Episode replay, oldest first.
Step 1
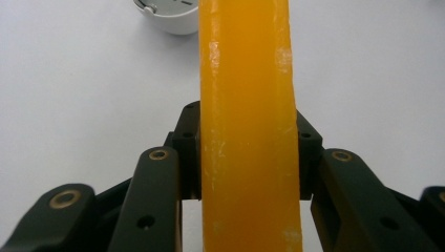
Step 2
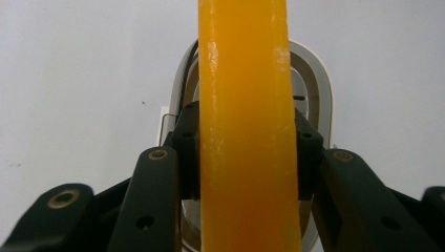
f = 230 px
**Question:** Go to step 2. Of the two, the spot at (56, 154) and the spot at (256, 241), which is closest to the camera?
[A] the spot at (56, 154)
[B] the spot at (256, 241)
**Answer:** B

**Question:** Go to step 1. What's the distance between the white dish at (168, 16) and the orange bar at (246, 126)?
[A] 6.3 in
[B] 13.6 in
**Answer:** A

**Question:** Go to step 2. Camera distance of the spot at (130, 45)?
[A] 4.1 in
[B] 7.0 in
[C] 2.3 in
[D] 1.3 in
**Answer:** B

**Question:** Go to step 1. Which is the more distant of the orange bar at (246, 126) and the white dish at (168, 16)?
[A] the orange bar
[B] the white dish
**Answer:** B

